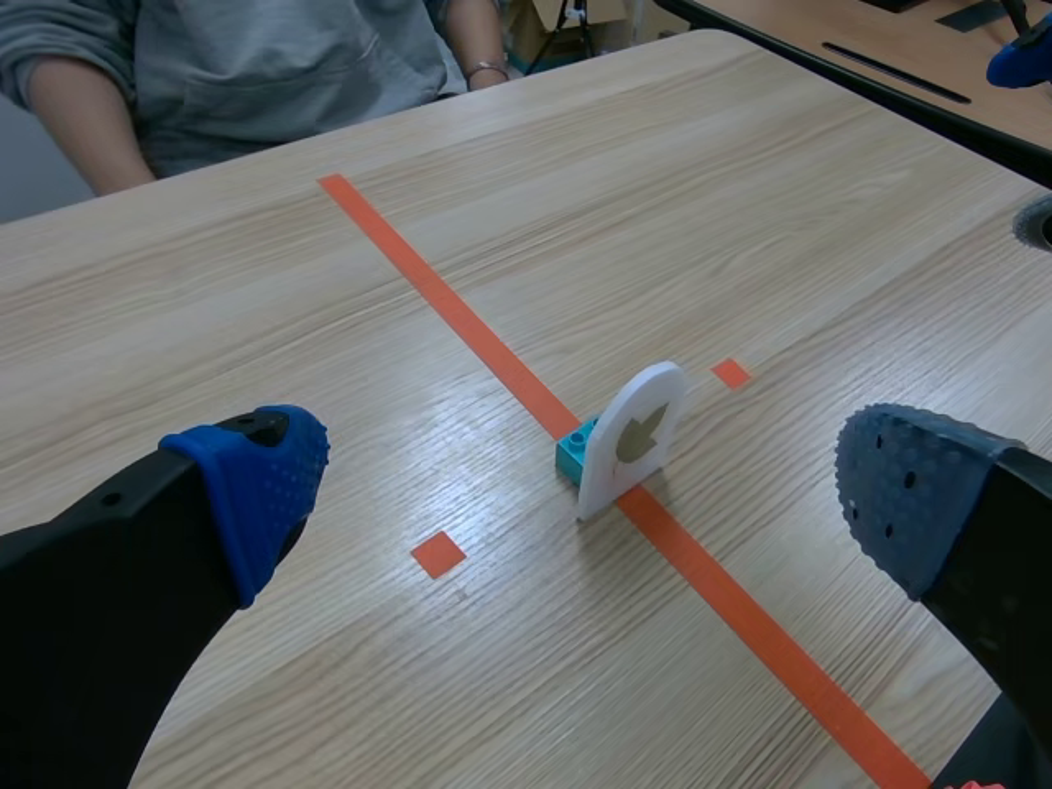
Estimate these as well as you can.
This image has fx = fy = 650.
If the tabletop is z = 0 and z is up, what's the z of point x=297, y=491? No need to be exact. 0.21 m.
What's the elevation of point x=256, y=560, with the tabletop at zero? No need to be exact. 0.21 m.
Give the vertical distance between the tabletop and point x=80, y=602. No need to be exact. 0.23 m.
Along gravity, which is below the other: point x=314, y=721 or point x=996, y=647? Point x=314, y=721.
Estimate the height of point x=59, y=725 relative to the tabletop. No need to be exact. 0.22 m.
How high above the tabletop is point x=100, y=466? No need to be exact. 0.00 m.
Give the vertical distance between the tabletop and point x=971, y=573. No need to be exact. 0.22 m.
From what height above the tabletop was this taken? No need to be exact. 0.30 m.
